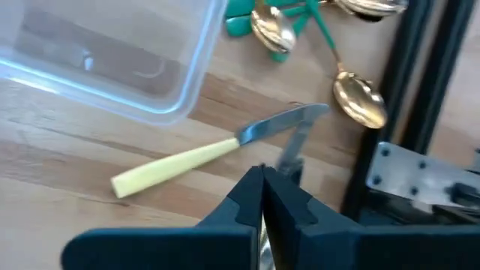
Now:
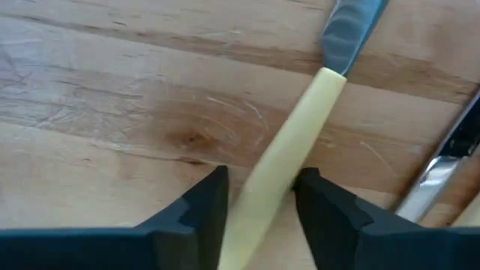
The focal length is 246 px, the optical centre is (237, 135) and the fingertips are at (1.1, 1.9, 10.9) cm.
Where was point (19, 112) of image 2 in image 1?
[23, 174]
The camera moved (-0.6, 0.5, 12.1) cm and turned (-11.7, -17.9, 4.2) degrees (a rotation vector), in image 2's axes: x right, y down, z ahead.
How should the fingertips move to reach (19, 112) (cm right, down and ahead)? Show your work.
In image 1: (23, 174)
Lens distortion: small
With the camera's turn undone = (23, 174) rotated by (11.7, 17.9, -4.2) degrees = (135, 131)
Parallax in x = 135 - 19 = 116 px
Pixels from centre = 135 - 237 = -102 px
Depth = (focal length × move right - pixels from centre × move ahead) / parallax = (246 × (-0.6) - (-102) × 12.1) / 116 = (-147.6 - (-1234.2)) / 116 = 1086.6 / 116 = 9.4 cm
Right of the camera ≈ -8.5 cm
Down from the camera ≈ -0.9 cm
Offset = (right, down, depth) - fingertips = (-8.5, -0.9, 9.4) - (1.1, 1.9, 10.9) = (-9.6, -2.8, -1.5) cm
Is that point where the fingertips would close? no
